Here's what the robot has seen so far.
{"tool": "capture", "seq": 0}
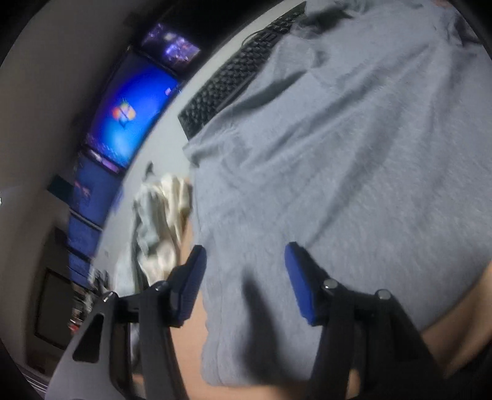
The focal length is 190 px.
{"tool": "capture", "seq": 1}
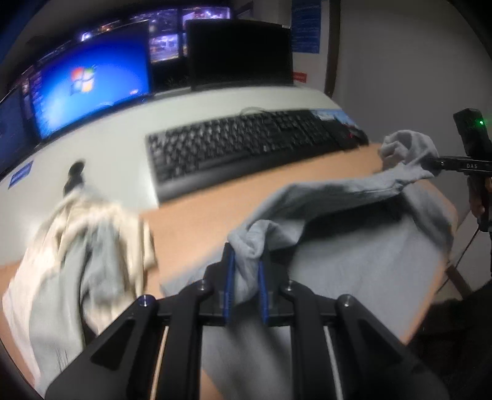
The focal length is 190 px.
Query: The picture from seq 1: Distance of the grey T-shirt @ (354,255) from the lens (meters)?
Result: 0.221 m
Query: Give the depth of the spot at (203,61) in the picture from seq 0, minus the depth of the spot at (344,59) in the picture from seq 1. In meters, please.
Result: -0.726 m
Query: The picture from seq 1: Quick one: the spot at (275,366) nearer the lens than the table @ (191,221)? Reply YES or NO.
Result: YES
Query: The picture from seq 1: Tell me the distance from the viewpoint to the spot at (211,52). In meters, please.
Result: 0.513 m
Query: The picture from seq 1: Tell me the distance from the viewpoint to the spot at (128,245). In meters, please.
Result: 0.213 m
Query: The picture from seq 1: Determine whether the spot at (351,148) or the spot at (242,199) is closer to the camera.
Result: the spot at (242,199)
